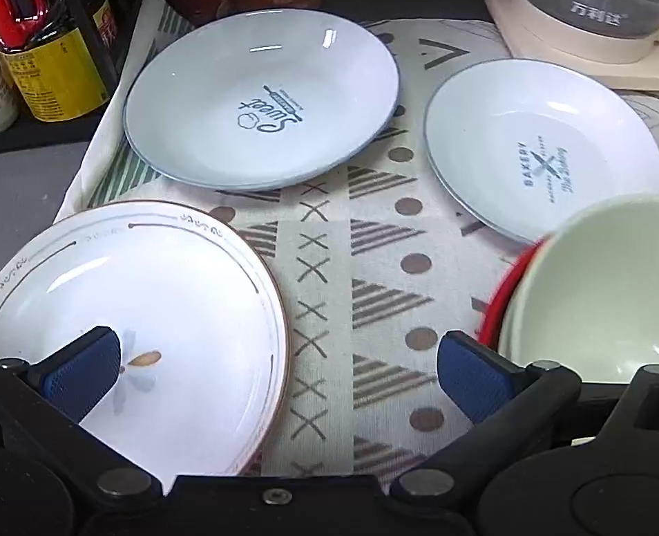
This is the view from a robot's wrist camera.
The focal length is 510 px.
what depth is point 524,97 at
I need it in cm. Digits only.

35.5

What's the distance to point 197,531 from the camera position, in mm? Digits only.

51

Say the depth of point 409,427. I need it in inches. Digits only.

10.1

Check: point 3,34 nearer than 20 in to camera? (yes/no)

yes

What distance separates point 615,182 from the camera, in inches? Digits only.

12.7

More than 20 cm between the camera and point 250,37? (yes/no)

yes

